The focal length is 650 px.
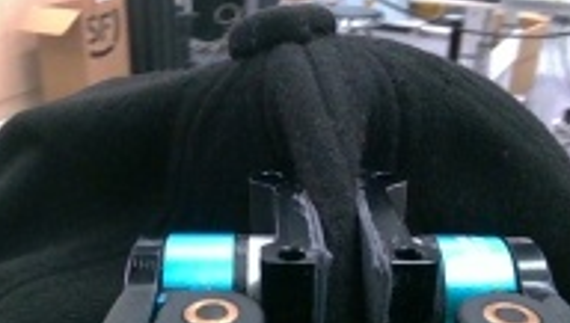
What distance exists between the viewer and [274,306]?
0.082 m

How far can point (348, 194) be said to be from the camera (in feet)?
0.320

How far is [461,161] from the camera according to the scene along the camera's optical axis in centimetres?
12.3

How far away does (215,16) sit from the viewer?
4.066 metres

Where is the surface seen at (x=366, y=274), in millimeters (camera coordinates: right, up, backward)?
(11, -16, -90)

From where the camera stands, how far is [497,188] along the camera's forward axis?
120mm

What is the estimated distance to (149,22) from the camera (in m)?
1.283

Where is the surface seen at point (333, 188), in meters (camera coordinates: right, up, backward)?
(0.007, -0.004, -0.098)

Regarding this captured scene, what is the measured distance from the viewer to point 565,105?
3.509m

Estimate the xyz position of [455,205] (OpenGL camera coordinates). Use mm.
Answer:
(32, -8, -121)

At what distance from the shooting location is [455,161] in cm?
12.3

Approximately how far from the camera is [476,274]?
8.3cm
